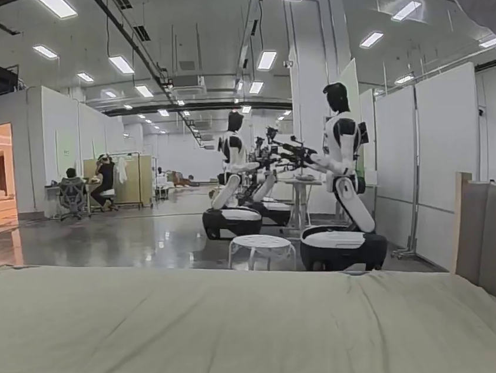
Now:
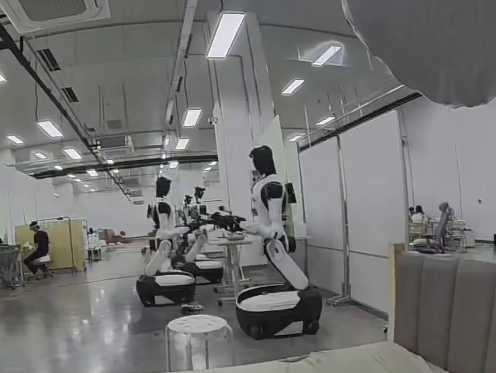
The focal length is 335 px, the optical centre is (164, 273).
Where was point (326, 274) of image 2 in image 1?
[393, 226]
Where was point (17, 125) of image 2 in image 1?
[87, 63]
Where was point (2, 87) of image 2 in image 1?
[73, 22]
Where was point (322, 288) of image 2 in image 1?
[388, 239]
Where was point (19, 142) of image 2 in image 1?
[89, 80]
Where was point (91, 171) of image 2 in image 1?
[162, 111]
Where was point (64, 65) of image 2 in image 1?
[136, 3]
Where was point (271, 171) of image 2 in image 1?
[344, 109]
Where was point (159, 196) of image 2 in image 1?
[231, 130]
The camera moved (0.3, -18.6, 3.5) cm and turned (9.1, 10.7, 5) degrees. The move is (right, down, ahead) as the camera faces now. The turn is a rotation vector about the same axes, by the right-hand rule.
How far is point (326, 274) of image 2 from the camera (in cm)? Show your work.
Same point in image 1: (393, 226)
Lens distortion: too large to triangulate
Depth ≈ 376.1 cm
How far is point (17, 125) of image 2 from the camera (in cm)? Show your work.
Same point in image 1: (87, 63)
Lens distortion: too large to triangulate
Depth ≈ 791.4 cm
